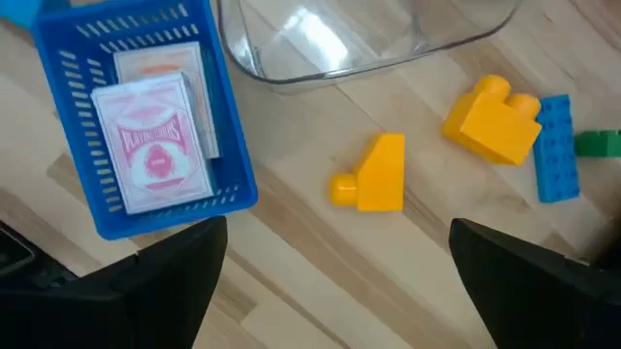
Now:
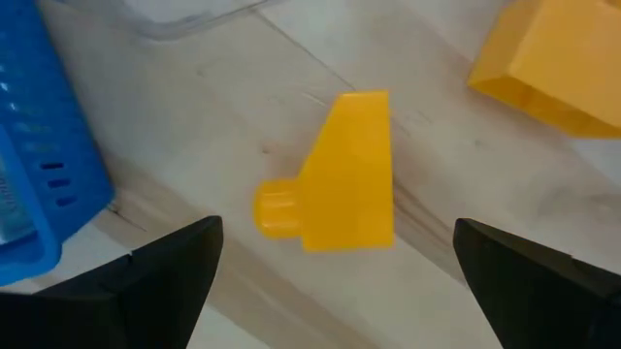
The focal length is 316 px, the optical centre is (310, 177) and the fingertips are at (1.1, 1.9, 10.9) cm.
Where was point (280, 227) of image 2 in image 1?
[346, 199]
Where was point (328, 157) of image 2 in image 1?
[374, 165]
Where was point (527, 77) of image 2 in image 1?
[468, 133]
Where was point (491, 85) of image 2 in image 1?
[453, 135]
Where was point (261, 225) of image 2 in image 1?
[334, 198]
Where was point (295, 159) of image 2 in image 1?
[348, 164]
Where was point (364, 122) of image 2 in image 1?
[393, 149]
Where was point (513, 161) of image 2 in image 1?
[464, 174]
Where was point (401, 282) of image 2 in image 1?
[400, 237]
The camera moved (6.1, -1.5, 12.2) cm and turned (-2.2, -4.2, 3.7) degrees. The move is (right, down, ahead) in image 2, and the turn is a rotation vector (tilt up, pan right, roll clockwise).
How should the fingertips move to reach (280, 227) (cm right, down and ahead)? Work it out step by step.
Match in image 1: (346, 199)
Lens distortion: small
With the camera's turn undone = (346, 199) rotated by (2.2, 4.2, -3.7) degrees = (371, 184)
Shift in x = 371 - 280 = 91 px
Pixels from centre = 371 - 310 = 61 px
Depth = (focal length · move right - pixels from centre · move ahead) / shift = (316 · 6.1 - 61 · 12.2) / 91 = (1927.6 - 744.2) / 91 = 1183.4 / 91 = 13.0 cm
Right of the camera = (x - centre x) · depth / focal length = (280 - 310) · 13.0 / 316 = -1.2 cm
Down from the camera = (y - centre y) · depth / focal length = (227 - 177) · 13.0 / 316 = 2.1 cm
Offset = (right, down, depth) - fingertips = (-1.2, 2.1, 13.0) - (1.1, 1.9, 10.9) = (-2.3, 0.2, 2.1) cm
Would the fingertips close on that exact spot? no
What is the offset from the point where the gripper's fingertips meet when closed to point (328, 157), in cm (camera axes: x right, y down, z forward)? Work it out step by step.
Match in image 1: (374, 165)
Lens distortion: small
With the camera's turn undone = (374, 165) rotated by (2.2, 4.2, -3.7) degrees = (397, 148)
Shift in x = 397 - 328 = 69 px
Pixels from centre = 397 - 310 = 87 px
Depth = (focal length · move right - pixels from centre · move ahead) / shift = (316 · 6.1 - 87 · 12.2) / 69 = (1927.6 - 1061.4) / 69 = 866.2 / 69 = 12.6 cm
Right of the camera = (x - centre x) · depth / focal length = (328 - 310) · 12.6 / 316 = 0.7 cm
Down from the camera = (y - centre y) · depth / focal length = (157 - 177) · 12.6 / 316 = -0.8 cm
Offset = (right, down, depth) - fingertips = (0.7, -0.8, 12.6) - (1.1, 1.9, 10.9) = (-0.4, -2.7, 1.7) cm
Would the fingertips close on that exact spot? no
